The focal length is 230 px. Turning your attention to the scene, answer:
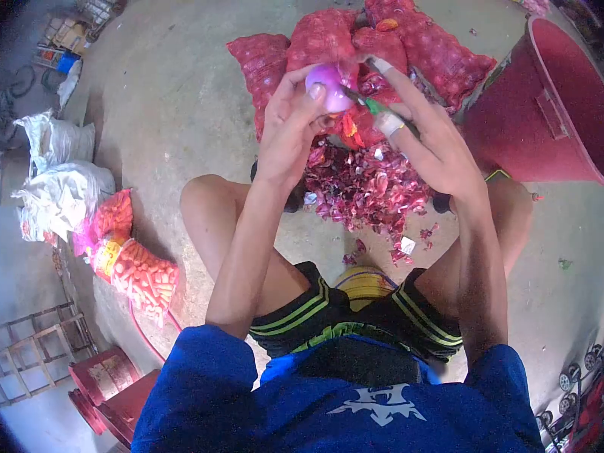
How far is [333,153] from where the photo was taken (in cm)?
76.4

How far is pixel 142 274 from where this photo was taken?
834 millimetres

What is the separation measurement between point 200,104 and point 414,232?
1049 mm

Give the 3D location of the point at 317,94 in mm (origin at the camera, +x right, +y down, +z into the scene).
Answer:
(14, -125, 197)

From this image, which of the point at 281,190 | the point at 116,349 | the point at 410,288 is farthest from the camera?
the point at 116,349

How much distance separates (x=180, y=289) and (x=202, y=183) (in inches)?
33.48

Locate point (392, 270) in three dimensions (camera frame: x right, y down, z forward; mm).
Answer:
(319, 154, 771)

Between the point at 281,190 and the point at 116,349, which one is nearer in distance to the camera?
the point at 281,190

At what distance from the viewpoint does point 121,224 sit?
2.876ft

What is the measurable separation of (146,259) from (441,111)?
3.688 feet

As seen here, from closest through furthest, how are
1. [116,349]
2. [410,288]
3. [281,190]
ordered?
[281,190] < [410,288] < [116,349]

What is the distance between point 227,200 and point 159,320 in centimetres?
91.5

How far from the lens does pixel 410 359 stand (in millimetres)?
324

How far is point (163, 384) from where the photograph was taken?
8.01 inches

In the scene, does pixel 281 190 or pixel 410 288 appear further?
pixel 410 288

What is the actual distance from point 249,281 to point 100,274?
3.364ft

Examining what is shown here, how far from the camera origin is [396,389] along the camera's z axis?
205 mm

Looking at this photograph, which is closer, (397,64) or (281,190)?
(281,190)

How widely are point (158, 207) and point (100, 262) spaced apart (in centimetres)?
40.2

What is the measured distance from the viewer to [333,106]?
0.215 m

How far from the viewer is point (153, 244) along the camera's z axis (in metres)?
1.017

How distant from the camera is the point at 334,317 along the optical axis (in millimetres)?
465

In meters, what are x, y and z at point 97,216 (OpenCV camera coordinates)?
(-1.015, -0.050, 0.821)
